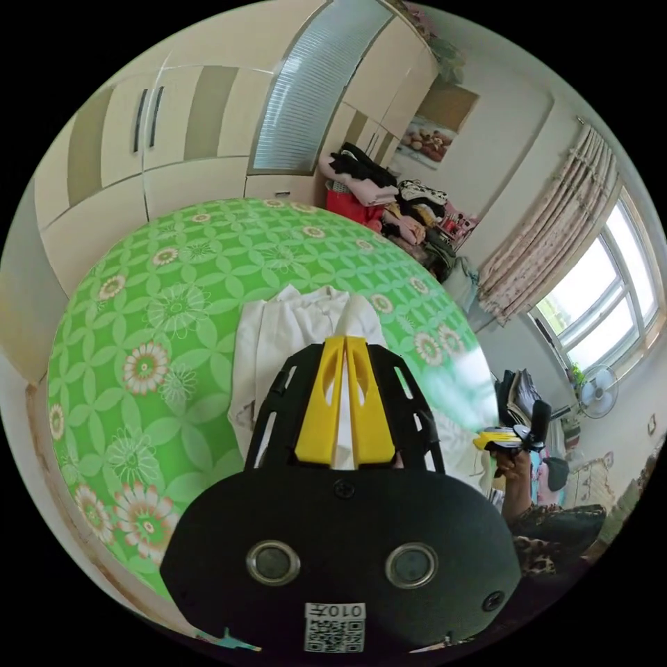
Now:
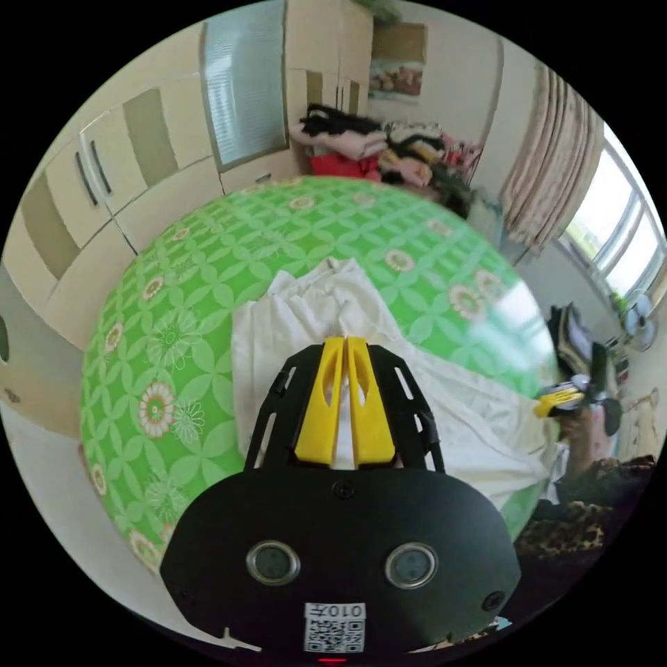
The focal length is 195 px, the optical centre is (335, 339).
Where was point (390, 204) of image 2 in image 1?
[384, 255]
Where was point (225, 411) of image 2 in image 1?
[219, 385]
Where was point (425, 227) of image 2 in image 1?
[408, 282]
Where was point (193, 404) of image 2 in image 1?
[188, 371]
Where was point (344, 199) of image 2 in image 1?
[348, 240]
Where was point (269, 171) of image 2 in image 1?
[289, 189]
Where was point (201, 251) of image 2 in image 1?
[219, 242]
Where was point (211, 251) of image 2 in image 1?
[229, 245]
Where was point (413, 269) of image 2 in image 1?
[391, 313]
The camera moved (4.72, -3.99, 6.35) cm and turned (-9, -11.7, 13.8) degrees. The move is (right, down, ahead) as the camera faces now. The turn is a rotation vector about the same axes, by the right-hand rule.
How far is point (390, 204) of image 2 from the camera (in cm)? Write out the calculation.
Match in image 1: (384, 255)
Lens distortion: too large to triangulate
Depth by eye ≈ 50.7 cm
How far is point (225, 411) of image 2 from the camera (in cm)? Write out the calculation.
Match in image 1: (219, 385)
Lens distortion: too large to triangulate
Depth by eye ≈ 22.9 cm
